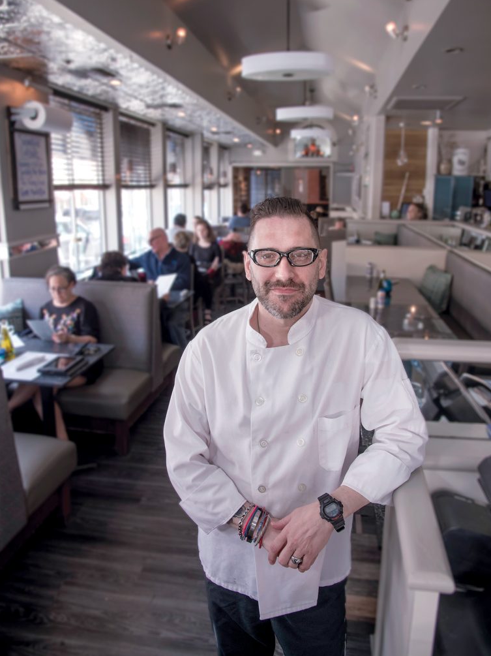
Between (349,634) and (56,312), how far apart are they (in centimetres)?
271

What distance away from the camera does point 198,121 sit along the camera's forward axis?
9415 millimetres

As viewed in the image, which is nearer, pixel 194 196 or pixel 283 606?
pixel 283 606

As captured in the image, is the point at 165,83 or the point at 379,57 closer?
the point at 165,83

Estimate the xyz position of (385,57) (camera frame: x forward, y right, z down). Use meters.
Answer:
(8.15, 2.06, -3.99)

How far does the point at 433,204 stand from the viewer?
11.0 meters

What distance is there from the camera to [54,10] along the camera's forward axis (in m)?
3.19

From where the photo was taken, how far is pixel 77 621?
231 centimetres

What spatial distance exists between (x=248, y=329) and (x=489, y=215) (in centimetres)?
851

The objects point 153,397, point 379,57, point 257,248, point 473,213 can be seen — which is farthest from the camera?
point 473,213

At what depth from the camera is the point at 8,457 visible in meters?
2.33

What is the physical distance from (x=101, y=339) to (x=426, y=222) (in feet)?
20.6

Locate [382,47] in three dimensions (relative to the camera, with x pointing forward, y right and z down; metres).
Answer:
(8.17, 2.03, -4.14)

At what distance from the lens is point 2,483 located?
2.30 m

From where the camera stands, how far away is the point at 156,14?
498cm

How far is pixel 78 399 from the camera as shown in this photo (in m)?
3.77

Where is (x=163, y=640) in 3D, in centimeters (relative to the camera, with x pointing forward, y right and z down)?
(221, -33, 126)

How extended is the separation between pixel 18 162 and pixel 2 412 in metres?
3.24

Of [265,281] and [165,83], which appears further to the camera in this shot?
[165,83]

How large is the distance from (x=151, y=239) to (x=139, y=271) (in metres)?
0.51

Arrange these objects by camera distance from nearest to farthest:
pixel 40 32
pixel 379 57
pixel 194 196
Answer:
pixel 40 32, pixel 379 57, pixel 194 196

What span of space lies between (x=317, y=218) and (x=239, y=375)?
41 cm

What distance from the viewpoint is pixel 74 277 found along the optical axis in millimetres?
3826
